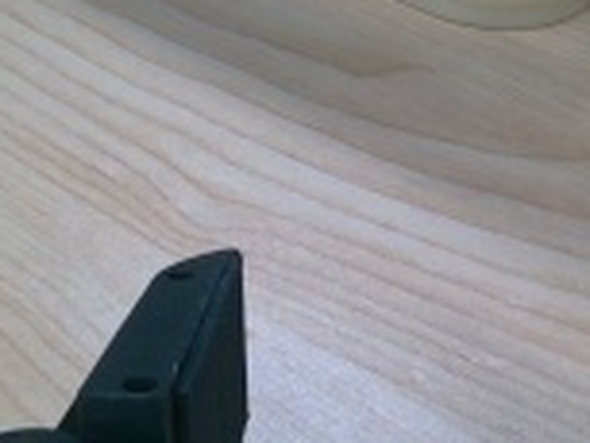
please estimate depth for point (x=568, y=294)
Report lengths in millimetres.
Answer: 160 millimetres
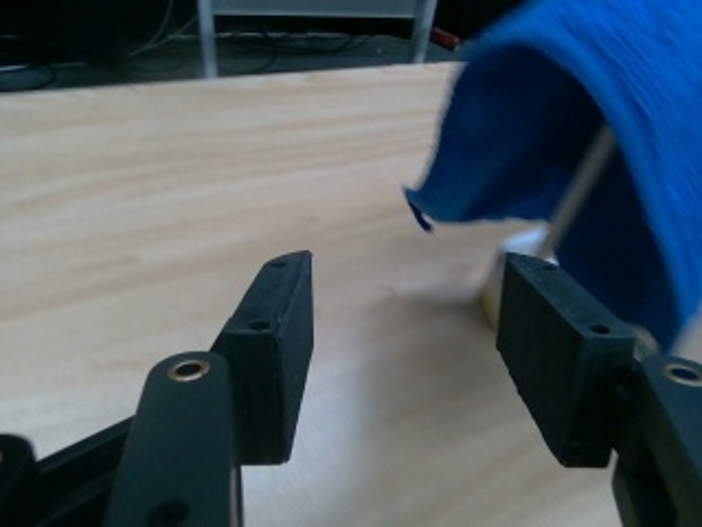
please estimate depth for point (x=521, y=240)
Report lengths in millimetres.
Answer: 257 millimetres
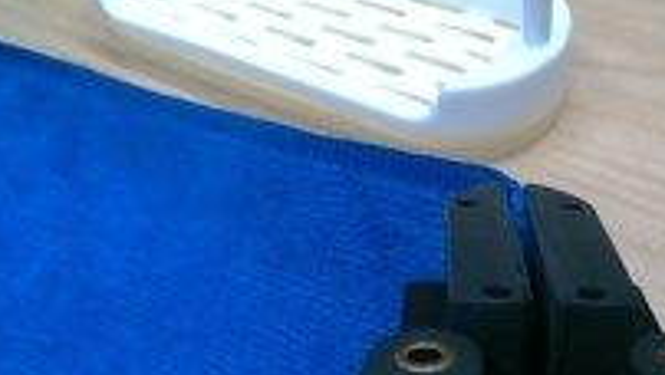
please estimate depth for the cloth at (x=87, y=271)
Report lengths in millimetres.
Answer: 185 millimetres
